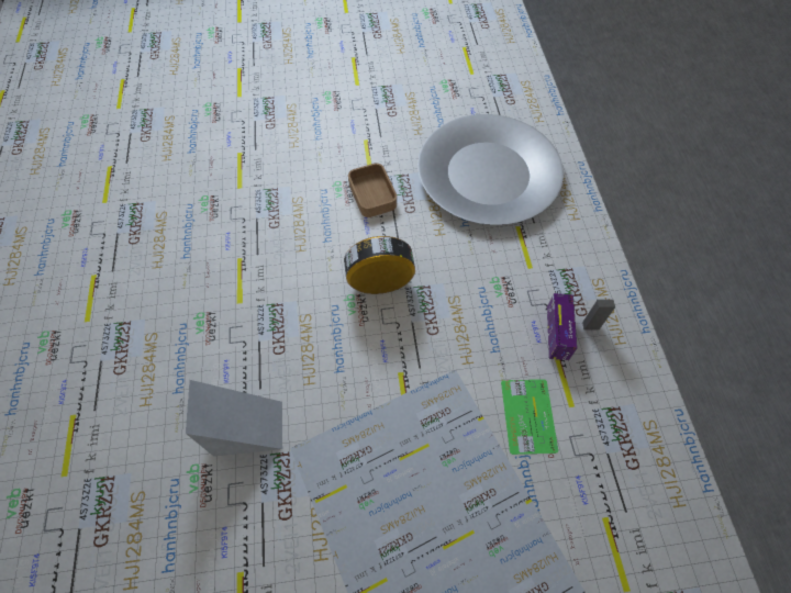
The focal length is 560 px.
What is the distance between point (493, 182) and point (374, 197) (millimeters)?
172
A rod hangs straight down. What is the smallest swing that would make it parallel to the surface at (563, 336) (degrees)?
90
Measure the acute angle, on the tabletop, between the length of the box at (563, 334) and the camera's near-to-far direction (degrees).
6
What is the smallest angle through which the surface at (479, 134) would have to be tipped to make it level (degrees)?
20
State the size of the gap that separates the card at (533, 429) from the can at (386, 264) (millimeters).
164
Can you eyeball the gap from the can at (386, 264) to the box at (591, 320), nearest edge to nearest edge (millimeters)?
213
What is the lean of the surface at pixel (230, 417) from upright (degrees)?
39
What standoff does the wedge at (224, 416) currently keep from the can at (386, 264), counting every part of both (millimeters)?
159
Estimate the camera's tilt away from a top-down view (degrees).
29
